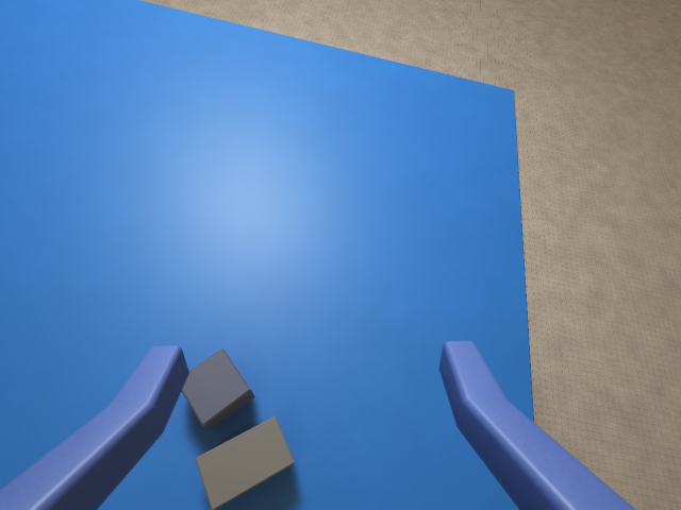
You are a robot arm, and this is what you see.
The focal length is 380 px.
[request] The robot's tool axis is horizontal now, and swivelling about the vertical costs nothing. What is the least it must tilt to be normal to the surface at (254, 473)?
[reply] 90 degrees
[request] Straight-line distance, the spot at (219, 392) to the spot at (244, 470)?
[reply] 0.051 meters
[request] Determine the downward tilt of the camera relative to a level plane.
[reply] 61 degrees
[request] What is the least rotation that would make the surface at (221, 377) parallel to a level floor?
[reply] 0 degrees
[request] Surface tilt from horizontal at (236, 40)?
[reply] 0 degrees
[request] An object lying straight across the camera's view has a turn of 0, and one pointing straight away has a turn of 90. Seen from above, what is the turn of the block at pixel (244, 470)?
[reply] 28 degrees
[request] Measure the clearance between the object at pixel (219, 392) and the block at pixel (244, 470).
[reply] 0.015 meters
